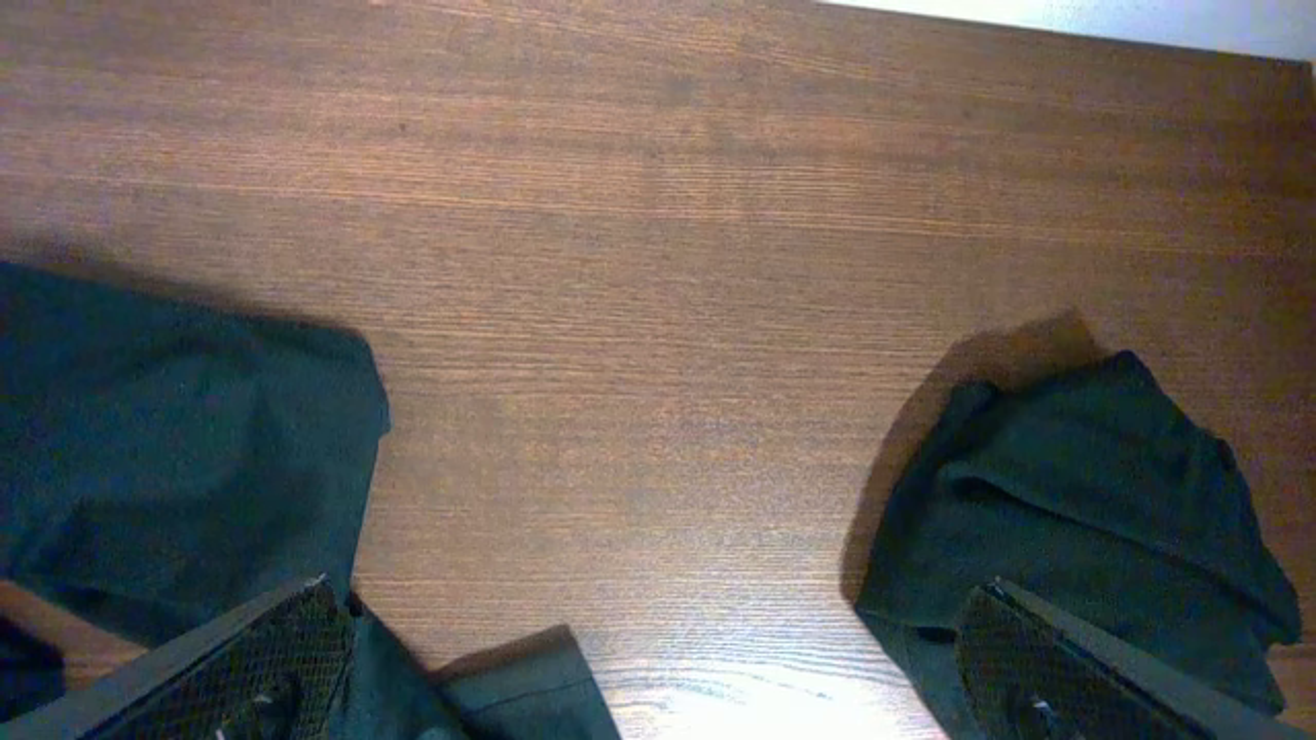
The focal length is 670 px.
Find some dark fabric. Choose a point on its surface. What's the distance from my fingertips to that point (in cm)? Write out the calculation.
Where the fingertips would meet: at (650, 612), depth ~ 9.5 cm
Dark fabric: at (1072, 494), depth ~ 36.0 cm
Ahead = object depth - fingertip depth = 36.0 - 9.5 = 26.5 cm
Right of the fingertips ~ 22.9 cm
Down from the fingertips ~ 3.4 cm
Distance = sqrt(ahead**2 + right**2 + down**2) = sqrt(26.5**2 + 22.9**2 + 3.4**2) = 35.2 cm
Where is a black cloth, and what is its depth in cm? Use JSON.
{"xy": [194, 418], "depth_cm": 32.8}
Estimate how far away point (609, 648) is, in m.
0.358
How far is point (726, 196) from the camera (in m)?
0.397
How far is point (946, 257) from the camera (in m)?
0.416
